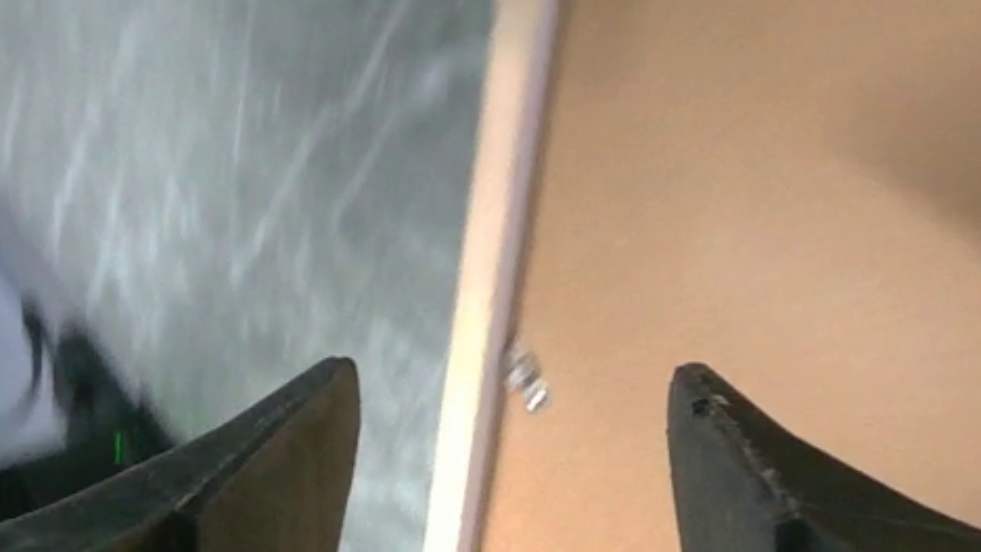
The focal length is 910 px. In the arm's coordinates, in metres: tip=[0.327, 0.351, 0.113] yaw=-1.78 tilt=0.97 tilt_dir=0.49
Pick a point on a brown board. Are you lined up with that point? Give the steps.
Brown board: at (977, 180)
Spot straight below the gripper: (794, 290)
Offset right in the picture ≈ 0.040 m
Offset up in the picture ≈ 0.029 m
Picture right, in the arm's axes = (cos(yaw), sin(yaw)) = (cos(-1.78), sin(-1.78)) = (-0.208, -0.978)
Picture up, in the arm's axes = (-sin(yaw), cos(yaw)) = (0.978, -0.208)
Move = offset right × picture right + offset up × picture up = 0.040 × (-0.208, -0.978) + 0.029 × (0.978, -0.208) = (0.020, -0.045) m
Target = tip + move = (0.327, 0.351) + (0.020, -0.045) = (0.347, 0.306) m
Distance to move = √(0.020² + (-0.045)²) = 0.049 m
Lined up (within 0.02 m)? 0.049 ≥ 0.02, so no
